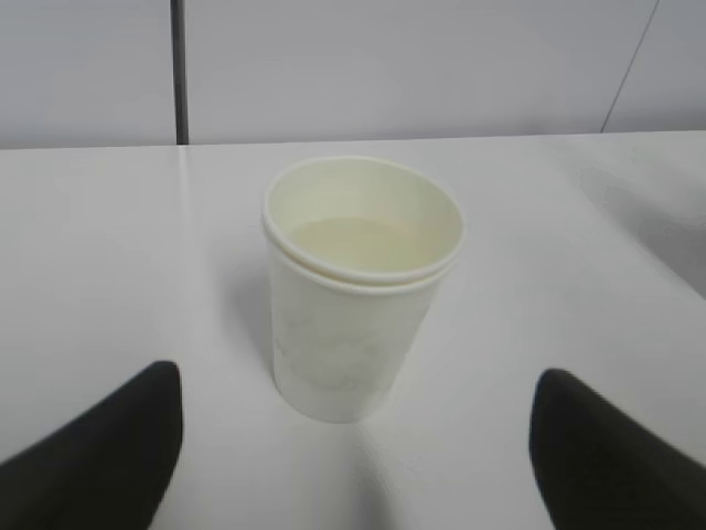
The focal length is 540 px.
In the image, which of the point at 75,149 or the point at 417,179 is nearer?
the point at 417,179

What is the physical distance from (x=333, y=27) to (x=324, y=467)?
29.2 cm

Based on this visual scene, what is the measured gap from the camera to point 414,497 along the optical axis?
19.3 centimetres

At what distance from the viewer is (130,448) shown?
0.09m

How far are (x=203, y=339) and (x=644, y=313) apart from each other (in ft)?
0.77

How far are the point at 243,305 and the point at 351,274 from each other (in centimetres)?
12.0

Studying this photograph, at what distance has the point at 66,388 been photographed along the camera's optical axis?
20.7 cm

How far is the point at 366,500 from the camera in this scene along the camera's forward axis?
0.19m

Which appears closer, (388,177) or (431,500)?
(431,500)

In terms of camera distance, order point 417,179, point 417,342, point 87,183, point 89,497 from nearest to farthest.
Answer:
point 89,497, point 417,179, point 417,342, point 87,183

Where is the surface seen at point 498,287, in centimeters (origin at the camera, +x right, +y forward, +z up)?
(8.0, 30.0, -2.2)

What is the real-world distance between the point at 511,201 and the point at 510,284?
0.324ft

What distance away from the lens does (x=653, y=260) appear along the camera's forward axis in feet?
1.14

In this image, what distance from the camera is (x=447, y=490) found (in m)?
0.20

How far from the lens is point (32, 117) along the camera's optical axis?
34.7 cm

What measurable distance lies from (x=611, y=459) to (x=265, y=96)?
0.35m

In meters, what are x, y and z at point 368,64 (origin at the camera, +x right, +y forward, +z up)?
(0.012, 0.402, 0.135)

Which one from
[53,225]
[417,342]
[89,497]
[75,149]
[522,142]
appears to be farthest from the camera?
[522,142]

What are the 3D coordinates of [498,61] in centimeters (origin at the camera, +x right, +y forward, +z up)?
(11.7, 44.2, 15.0)

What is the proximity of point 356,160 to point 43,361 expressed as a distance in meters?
0.15

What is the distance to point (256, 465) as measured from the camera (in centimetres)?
19.3

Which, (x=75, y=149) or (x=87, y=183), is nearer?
(x=87, y=183)

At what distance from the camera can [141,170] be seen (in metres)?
0.34
